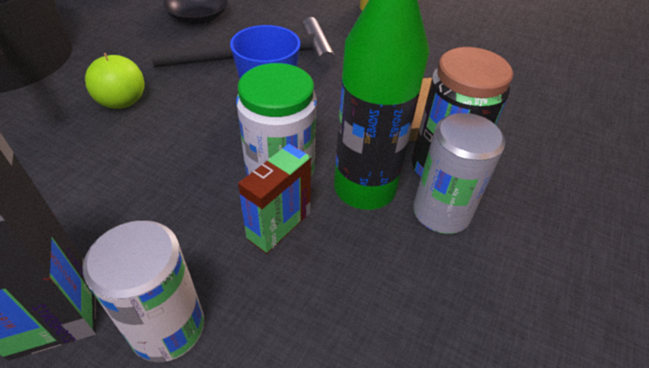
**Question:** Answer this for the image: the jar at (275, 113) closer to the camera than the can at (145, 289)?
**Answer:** no

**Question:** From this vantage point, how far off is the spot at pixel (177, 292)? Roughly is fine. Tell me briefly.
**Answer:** About 334 millimetres.

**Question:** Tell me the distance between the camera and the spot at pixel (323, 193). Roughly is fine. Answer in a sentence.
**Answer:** I'd estimate 526 millimetres.

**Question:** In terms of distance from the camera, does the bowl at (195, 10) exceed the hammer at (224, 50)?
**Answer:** yes

